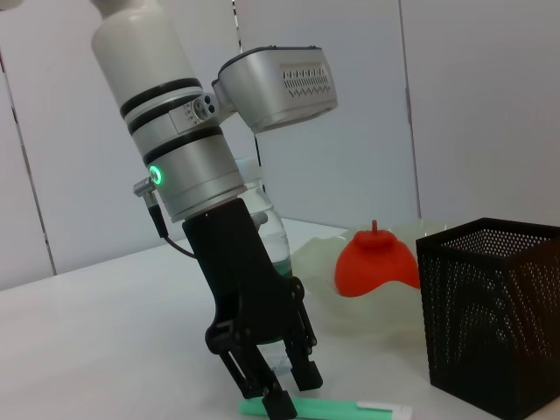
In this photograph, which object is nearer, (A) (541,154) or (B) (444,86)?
(A) (541,154)

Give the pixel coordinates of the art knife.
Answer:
(337, 408)

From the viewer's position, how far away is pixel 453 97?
632mm

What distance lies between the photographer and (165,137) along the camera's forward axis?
1.068 feet

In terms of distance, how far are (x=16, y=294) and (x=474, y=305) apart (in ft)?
2.232

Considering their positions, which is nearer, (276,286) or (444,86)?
(276,286)

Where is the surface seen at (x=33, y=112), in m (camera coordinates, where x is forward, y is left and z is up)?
(0.824, 0.388, 0.152)

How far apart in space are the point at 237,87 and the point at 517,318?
21.6cm

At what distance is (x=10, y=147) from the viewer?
0.814m

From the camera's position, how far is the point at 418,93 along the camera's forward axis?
2.207 ft

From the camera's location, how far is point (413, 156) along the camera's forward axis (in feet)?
2.324

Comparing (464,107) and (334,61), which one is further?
(334,61)

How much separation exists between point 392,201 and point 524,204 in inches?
8.00

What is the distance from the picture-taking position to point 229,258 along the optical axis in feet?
1.085

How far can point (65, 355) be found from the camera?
54.1 centimetres

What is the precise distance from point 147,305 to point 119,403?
222 millimetres

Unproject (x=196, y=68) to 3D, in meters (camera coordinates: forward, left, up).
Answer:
(0.950, 0.160, 0.255)

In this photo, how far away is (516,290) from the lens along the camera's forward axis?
316 mm
